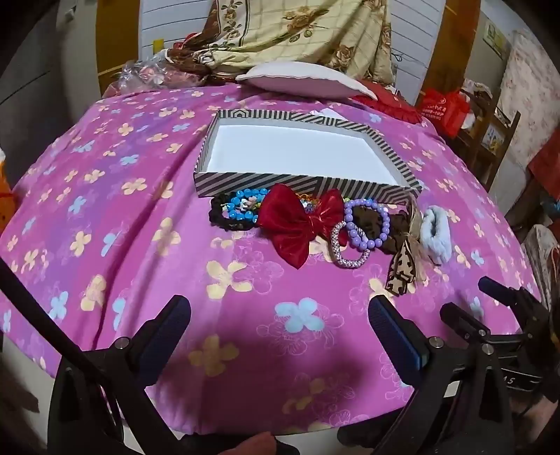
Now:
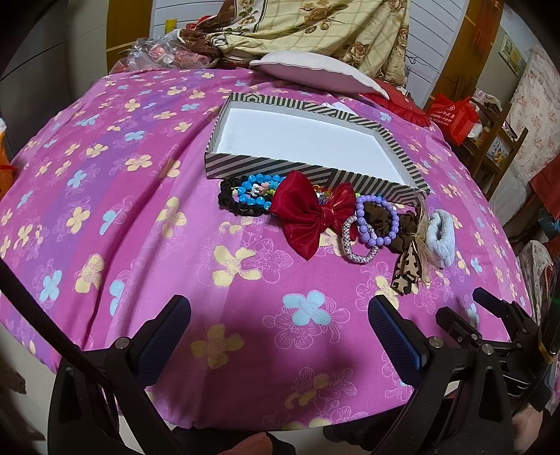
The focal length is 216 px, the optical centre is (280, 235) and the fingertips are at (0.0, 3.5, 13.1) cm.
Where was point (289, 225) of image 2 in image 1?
[277, 236]
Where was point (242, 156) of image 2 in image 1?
[229, 174]
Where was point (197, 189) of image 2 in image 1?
[190, 208]
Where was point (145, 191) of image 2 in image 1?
[141, 214]
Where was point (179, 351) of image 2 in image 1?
[177, 359]
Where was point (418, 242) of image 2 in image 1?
[410, 241]
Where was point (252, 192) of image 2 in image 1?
[241, 207]
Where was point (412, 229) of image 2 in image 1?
[404, 228]
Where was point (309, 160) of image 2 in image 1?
[294, 170]
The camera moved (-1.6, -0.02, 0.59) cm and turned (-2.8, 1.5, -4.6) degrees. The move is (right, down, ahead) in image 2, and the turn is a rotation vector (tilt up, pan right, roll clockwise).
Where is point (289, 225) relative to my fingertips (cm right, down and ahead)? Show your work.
In image 1: (277, 236)
Lens distortion: small
With the camera's turn undone = (277, 236) rotated by (2.8, -1.5, 4.6) degrees = (272, 225)
Disparity in x = 272 − 289 = -17 px
Pixels from centre = 272 − 280 = -8 px
Depth = (focal length × move right − pixels from centre × move ahead) / disparity = (216 × (-1.6) − (-8) × 0.59) / (-17) = (-345.6 − (-4.72)) / (-17) = -340.88 / (-17) = 20.1 cm
Right of the camera = (x − centre x) × depth / focal length = (289 − 280) × 20.1 / 216 = 0.8 cm
Down from the camera = (y − centre y) × depth / focal length = (225 − 235) × 20.1 / 216 = -0.9 cm
From the fingertips = (right, down, depth) − fingertips = (0.8, -0.9, 20.1) − (0.0, 3.5, 13.1) = (0.8, -4.4, 7.0) cm
Would closing now pinch that exact spot? no
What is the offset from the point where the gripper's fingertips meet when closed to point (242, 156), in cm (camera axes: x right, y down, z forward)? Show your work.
In image 1: (229, 174)
Lens distortion: small
With the camera's turn undone = (229, 174) rotated by (2.8, -1.5, 4.6) degrees = (228, 158)
Disparity in x = 228 − 242 = -14 px
Pixels from centre = 228 − 280 = -52 px
Depth = (focal length × move right − pixels from centre × move ahead) / disparity = (216 × (-1.6) − (-52) × 0.59) / (-14) = (-345.6 − (-30.68)) / (-14) = -314.92 / (-14) = 22.5 cm
Right of the camera ≈ -4.2 cm
Down from the camera ≈ -8.7 cm
From the fingertips = (right, down, depth) − fingertips = (-4.2, -8.7, 22.5) − (0.0, 3.5, 13.1) = (-4.2, -12.2, 9.4) cm
Would closing now pinch that exact spot? no
